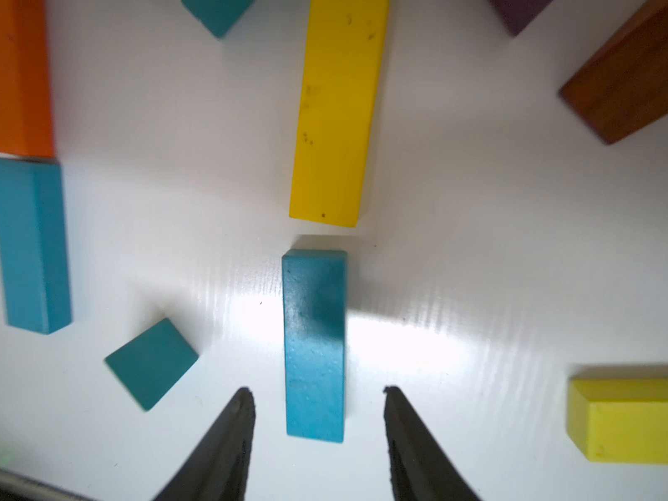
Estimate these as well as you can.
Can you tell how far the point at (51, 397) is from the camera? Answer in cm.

Roughly 17.0 cm from the viewpoint.

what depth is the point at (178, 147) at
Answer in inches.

Its depth is about 5.3 in.

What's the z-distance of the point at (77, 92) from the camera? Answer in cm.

13.4 cm or so.

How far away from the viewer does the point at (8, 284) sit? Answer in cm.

The depth is 14.2 cm.

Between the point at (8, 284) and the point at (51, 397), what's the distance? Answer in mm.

Straight line: 76 mm.

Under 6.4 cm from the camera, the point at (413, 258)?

no

